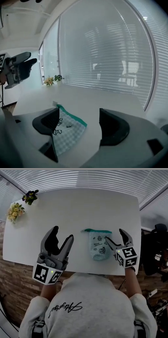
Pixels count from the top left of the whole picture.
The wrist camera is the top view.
estimated depth of the pouch @ (68, 129) (mm) = 115
foreground pick, point (107, 104) vs point (34, 82) = point (107, 104)
point (36, 91) or point (119, 70) in front = point (119, 70)
point (106, 55) vs point (84, 118) nearer = point (84, 118)
Euclidean point (106, 55)–the pouch @ (68, 129) (mm) = 501
estimated depth of point (91, 42) (mm) = 390
